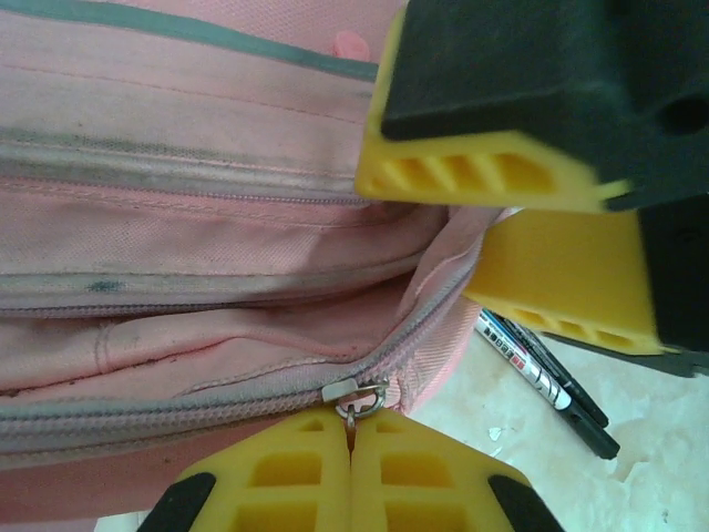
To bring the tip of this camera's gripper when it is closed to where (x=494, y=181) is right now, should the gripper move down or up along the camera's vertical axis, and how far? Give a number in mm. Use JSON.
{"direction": "up", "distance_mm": 50}

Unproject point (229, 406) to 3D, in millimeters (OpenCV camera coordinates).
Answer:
(-24, 28, 90)

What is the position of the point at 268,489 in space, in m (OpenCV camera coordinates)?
(-0.011, 0.031, 0.061)

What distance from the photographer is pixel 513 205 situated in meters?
0.081

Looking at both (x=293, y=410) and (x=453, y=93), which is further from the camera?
(x=293, y=410)

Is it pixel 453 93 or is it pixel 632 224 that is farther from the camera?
pixel 632 224

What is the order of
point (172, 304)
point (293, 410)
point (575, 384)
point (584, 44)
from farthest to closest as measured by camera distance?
1. point (575, 384)
2. point (172, 304)
3. point (293, 410)
4. point (584, 44)

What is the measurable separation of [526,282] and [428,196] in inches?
1.96

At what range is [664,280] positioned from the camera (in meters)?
0.104

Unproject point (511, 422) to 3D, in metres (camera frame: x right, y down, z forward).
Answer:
(0.085, 0.079, 0.225)

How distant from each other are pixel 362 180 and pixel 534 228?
61 mm

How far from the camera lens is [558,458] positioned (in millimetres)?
230

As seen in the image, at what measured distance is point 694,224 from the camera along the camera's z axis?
0.106 meters

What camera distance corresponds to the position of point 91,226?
107mm

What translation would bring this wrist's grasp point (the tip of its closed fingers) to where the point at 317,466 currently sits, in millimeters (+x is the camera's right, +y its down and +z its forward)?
(-6, -2, -23)

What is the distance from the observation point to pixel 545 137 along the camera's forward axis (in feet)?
0.199

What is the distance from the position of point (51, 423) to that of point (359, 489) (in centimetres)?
6.4

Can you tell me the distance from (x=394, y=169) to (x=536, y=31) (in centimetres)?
3.6

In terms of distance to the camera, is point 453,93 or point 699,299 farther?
point 699,299

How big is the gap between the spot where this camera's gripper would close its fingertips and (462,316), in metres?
0.055

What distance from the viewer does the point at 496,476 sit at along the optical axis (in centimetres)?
6.4

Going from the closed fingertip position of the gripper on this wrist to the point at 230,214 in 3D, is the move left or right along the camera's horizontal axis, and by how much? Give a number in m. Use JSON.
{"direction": "left", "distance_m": 0.033}

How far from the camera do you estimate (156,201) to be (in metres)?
0.113

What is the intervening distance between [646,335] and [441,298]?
0.158 feet

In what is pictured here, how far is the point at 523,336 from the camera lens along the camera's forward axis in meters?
0.239

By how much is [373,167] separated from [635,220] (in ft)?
0.248

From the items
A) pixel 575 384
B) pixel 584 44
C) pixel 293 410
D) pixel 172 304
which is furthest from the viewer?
pixel 575 384
